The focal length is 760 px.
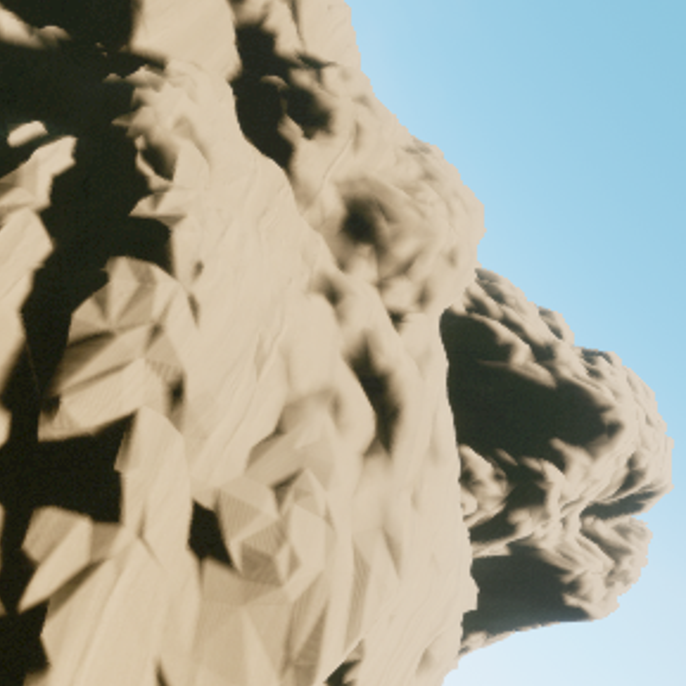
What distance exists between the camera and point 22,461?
16.3 metres

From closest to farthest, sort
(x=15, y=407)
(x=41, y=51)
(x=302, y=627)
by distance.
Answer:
(x=15, y=407) < (x=302, y=627) < (x=41, y=51)

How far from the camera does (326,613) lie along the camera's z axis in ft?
61.5

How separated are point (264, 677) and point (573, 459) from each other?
2902 centimetres

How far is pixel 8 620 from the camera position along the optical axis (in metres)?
14.5

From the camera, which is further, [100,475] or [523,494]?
[523,494]

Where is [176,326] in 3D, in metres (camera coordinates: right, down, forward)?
(-3.83, -0.43, 18.08)

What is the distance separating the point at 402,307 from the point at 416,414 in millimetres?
5996

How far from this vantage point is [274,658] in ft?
57.7

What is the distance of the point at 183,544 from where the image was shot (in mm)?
17418

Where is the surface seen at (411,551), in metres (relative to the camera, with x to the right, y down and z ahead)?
(1.99, 5.80, 21.54)

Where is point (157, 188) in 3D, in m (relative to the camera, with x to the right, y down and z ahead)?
(-4.69, -3.99, 19.67)

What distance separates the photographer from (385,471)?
73.4 ft

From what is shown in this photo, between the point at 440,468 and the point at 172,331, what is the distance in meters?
10.3

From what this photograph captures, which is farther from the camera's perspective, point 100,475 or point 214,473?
point 214,473

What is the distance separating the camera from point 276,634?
17.8 meters

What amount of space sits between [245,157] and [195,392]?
9.36m

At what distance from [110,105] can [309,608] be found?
14.7 m

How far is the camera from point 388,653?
71.9 feet

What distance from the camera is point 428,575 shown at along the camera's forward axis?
23284 millimetres

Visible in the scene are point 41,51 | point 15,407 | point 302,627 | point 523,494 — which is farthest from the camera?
point 523,494

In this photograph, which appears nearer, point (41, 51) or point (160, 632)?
point (160, 632)

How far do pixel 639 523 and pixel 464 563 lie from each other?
123ft
